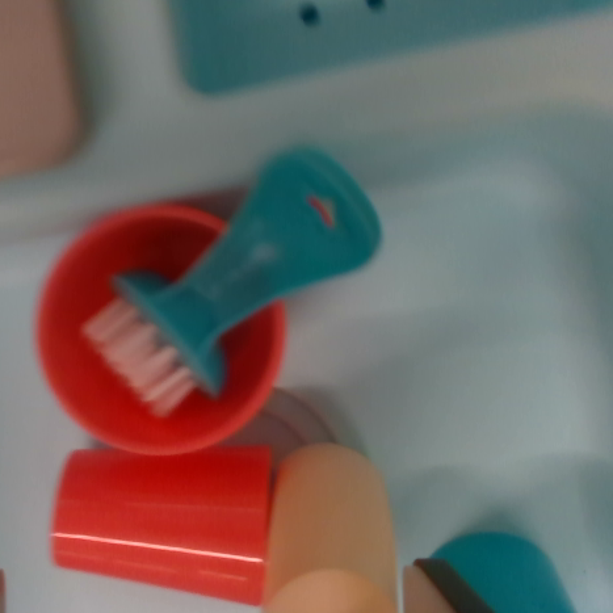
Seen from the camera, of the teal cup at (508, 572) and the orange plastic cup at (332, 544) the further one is the teal cup.
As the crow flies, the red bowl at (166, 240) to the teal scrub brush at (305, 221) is 2.2 inches.
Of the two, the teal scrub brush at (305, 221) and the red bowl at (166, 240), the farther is the red bowl.
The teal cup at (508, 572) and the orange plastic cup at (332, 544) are 2.7 inches apart.
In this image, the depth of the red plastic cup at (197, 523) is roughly 7.6 inches.
